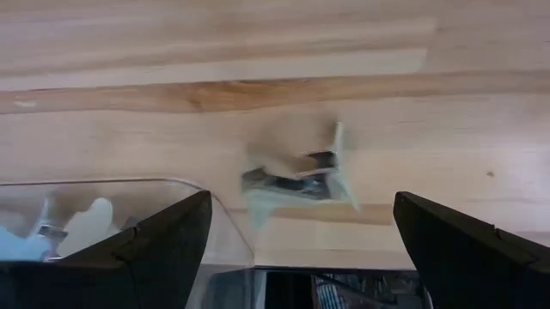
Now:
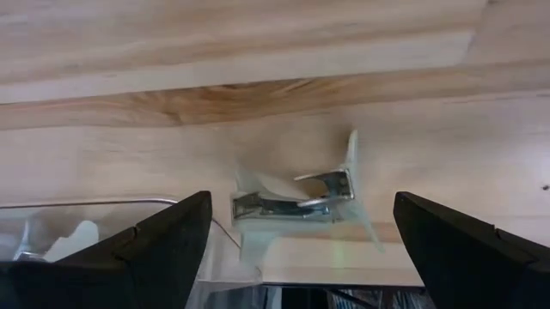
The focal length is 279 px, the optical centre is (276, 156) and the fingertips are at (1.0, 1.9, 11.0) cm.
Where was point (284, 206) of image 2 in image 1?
[282, 180]
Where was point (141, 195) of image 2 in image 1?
[156, 173]
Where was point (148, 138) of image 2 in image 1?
[171, 122]
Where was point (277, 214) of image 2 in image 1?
[276, 186]
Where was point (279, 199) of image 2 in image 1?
[279, 175]
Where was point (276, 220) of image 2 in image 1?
[275, 191]
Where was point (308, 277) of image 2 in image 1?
[296, 260]
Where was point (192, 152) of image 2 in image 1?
[208, 134]
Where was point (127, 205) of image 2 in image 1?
[142, 183]
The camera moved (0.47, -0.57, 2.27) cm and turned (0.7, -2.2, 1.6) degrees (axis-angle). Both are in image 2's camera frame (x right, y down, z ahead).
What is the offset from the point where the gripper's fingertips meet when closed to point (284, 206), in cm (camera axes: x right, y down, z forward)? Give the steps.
Same point in image 1: (282, 180)
Lens distortion: small
Corrected for the turn = (282, 180) rotated by (-0.7, 2.2, -1.6) degrees = (293, 183)
Parallax in y = 183 - 206 = -23 px
Pixels from centre = 183 - 156 = 27 px
Depth = (focal length * move down - pixels from centre * move ahead) / parallax = (279 * (-0.57) - 27 * 2.27) / (-23) = (-159.03 - 61.29) / (-23) = -220.32 / (-23) = 9.6 cm
Right of the camera = (x - centre x) * depth / focal length = (284 - 276) * 9.6 / 279 = 0.3 cm
Down from the camera = (y - centre y) * depth / focal length = (206 - 156) * 9.6 / 279 = 1.7 cm
Offset = (right, down, depth) - fingertips = (0.3, 1.7, 9.6) - (1.0, 1.9, 11.0) = (-0.7, -0.2, -1.4) cm
Between the fingers? yes
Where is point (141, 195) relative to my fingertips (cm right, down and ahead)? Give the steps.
Same point in image 1: (156, 173)
Lens distortion: small
Corrected for the turn = (156, 173) rotated by (-0.7, 2.2, -1.6) degrees = (169, 179)
Parallax in x = 169 - 141 = 28 px
Pixels from centre = 169 - 276 = -107 px
Depth = (focal length * move right - pixels from centre * move ahead) / parallax = (279 * 0.47 - (-107) * 2.27) / 28 = (131.13 - (-242.89)) / 28 = 374.02 / 28 = 13.4 cm
Right of the camera = (x - centre x) * depth / focal length = (141 - 276) * 13.4 / 279 = -6.5 cm
Down from the camera = (y - centre y) * depth / focal length = (195 - 156) * 13.4 / 279 = 1.9 cm
Offset = (right, down, depth) - fingertips = (-6.5, 1.9, 13.4) - (1.0, 1.9, 11.0) = (-7.5, 0.0, 2.4) cm
Between the fingers? no
